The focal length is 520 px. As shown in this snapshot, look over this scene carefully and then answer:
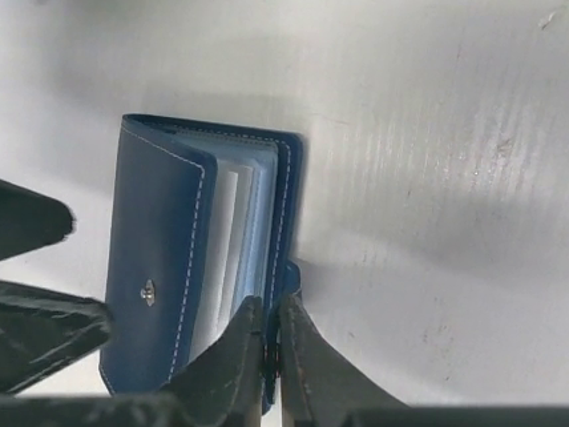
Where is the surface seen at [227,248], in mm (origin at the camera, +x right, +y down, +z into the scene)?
(-18, 11, 160)

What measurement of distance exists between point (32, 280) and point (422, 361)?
7.47 inches

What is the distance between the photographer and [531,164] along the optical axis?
15.0cm

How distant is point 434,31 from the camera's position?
0.16 m

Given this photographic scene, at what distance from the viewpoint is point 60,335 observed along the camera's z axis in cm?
12.7

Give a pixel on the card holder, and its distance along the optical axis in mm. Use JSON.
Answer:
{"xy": [150, 226], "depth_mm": 177}

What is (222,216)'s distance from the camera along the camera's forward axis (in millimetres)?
157

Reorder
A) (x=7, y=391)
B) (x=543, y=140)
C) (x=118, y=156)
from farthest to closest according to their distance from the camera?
(x=118, y=156) → (x=543, y=140) → (x=7, y=391)

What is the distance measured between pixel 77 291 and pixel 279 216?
0.394 feet

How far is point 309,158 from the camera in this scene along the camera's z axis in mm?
181

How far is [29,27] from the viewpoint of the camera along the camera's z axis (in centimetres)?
24.0

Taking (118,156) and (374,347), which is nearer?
(374,347)

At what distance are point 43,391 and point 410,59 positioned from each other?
23.4cm

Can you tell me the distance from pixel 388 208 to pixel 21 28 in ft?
0.62

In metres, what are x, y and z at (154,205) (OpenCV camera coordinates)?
(-0.043, -0.002, 0.175)

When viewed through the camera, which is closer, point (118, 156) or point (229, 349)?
point (229, 349)

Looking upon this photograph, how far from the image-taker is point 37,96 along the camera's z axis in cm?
24.3

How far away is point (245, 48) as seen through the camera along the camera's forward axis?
19.0 cm
